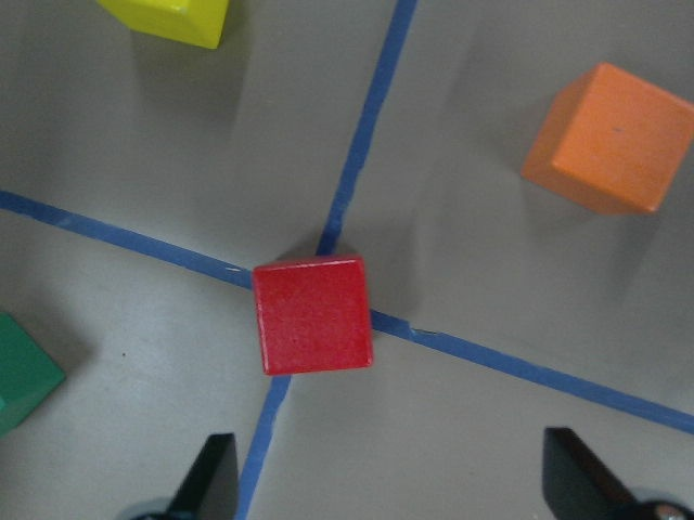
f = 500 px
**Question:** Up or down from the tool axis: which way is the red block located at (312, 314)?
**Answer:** up

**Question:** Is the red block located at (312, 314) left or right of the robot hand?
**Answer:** left

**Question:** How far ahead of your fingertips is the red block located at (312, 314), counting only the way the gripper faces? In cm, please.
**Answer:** 6.8 centimetres

